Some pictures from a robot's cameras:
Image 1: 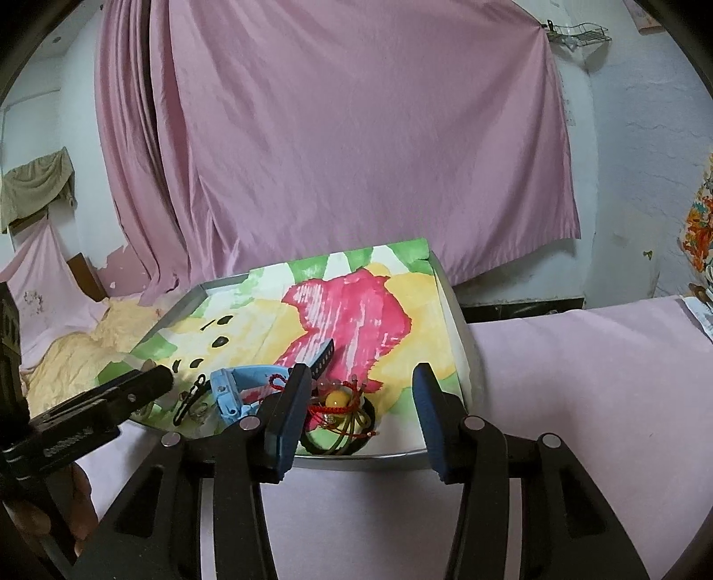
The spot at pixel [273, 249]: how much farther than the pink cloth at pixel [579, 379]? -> 29.8 in.
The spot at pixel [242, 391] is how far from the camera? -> 8.2 in.
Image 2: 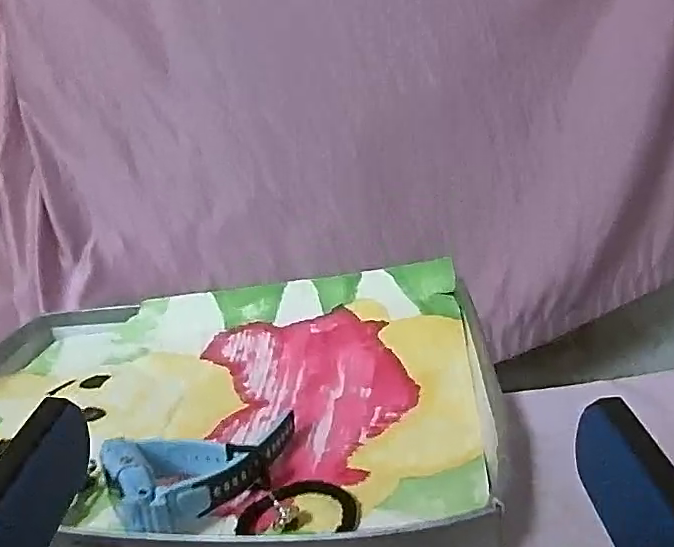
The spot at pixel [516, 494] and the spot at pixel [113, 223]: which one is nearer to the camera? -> The spot at pixel [516, 494].
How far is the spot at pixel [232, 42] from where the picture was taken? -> 39.0 in.
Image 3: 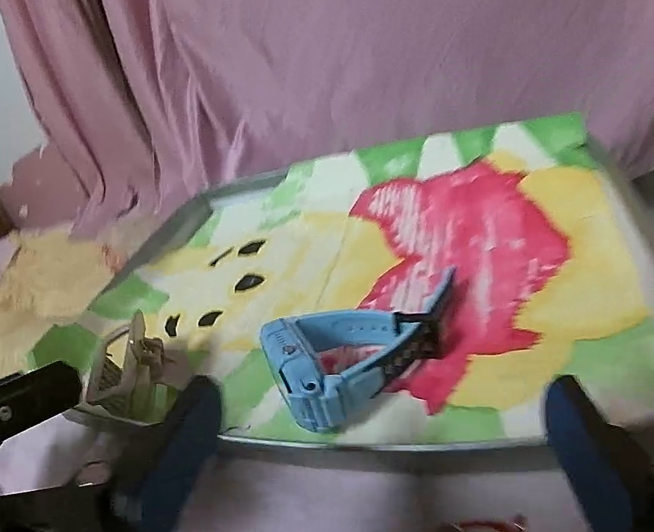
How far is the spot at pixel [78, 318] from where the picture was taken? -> 11.3 in.
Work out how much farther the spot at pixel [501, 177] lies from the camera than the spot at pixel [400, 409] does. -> 4.3 in.
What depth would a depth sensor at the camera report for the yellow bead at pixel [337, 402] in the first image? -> 6.4 in.
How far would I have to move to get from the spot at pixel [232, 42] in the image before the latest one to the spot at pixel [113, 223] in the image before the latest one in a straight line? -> 14.8 in.
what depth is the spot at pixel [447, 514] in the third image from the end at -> 4.3 in.
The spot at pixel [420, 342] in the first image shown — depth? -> 9.0 in.
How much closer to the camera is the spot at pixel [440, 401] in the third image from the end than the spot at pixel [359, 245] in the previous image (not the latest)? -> 38.1 in.
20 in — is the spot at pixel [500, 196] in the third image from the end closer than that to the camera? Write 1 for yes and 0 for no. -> 0
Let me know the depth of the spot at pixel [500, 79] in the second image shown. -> 38.2 in.
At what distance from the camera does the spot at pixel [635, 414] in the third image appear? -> 5.2 in.
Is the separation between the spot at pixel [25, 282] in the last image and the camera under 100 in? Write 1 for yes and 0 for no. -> 1
